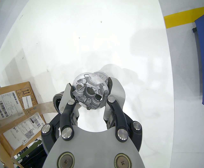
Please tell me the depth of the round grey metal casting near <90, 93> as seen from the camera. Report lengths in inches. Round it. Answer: Roughly 4 in.
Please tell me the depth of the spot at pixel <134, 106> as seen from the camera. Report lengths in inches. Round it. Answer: Roughly 6 in.
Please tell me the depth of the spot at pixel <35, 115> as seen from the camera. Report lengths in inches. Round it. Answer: Roughly 13 in.
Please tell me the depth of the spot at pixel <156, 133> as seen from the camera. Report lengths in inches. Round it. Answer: Roughly 6 in.
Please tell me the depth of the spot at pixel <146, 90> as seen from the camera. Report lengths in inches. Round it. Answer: Roughly 5 in.
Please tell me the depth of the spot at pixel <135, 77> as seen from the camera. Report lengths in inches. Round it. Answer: Roughly 6 in.
